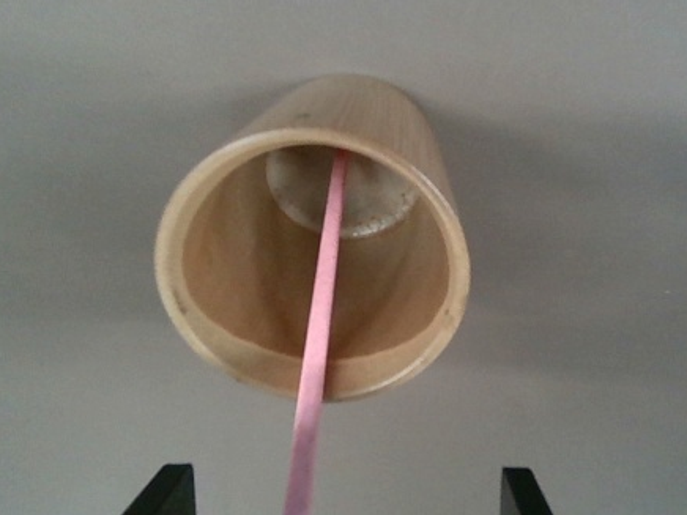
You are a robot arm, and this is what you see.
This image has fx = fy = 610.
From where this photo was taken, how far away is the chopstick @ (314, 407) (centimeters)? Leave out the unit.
16.9
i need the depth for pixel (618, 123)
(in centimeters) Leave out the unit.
26.0
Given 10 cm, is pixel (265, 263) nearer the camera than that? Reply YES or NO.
NO
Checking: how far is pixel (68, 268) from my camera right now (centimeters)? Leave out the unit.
31.1
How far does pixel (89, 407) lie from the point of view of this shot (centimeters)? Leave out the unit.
34.4
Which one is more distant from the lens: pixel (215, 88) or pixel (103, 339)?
pixel (103, 339)
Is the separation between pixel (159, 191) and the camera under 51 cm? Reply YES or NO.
YES
